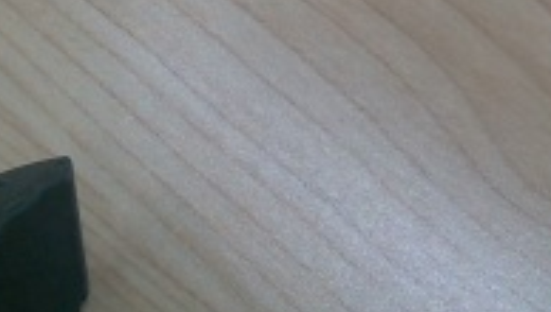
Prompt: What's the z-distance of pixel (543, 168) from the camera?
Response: 10.2 cm

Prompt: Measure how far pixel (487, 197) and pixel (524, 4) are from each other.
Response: 4.2 cm

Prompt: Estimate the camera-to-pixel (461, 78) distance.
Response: 11.1 cm

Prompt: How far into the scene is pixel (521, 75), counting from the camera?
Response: 11.0 cm

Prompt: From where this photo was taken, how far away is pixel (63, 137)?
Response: 11.2 cm

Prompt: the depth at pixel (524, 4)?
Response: 11.7 cm

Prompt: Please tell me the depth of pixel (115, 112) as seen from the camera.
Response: 11.4 cm

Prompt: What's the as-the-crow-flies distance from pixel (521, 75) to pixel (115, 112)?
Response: 7.4 cm

